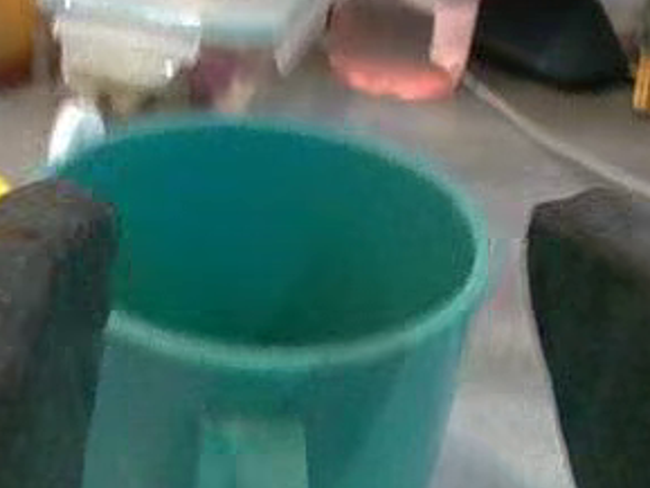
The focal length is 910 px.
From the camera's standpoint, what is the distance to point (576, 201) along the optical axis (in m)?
0.10

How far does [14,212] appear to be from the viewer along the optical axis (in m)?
0.09

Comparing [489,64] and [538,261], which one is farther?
[489,64]

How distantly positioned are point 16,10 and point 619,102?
30.8cm

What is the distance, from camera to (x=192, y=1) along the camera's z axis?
0.38 meters

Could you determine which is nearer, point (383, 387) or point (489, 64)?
point (383, 387)

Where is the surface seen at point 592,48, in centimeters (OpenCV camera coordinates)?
(14.3, -10.5, 49.3)

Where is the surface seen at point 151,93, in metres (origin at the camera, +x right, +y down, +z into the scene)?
(-0.073, -0.063, 0.377)

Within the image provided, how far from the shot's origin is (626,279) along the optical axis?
0.264 ft

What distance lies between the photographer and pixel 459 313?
0.473 feet

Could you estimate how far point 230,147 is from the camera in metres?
0.20

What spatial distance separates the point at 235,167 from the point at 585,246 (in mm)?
119

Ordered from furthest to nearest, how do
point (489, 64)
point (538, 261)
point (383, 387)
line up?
point (489, 64) → point (383, 387) → point (538, 261)

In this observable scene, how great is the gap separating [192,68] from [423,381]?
25.3cm

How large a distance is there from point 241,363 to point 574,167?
12.34 inches

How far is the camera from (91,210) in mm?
92

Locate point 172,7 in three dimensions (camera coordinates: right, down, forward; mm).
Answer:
(-64, -98, 371)

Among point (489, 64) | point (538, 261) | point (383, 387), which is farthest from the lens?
point (489, 64)

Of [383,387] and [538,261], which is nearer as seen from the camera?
[538,261]

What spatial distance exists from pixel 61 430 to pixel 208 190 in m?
0.12

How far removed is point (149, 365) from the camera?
0.425 ft

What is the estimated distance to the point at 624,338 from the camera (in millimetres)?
80

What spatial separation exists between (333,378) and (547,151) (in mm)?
314
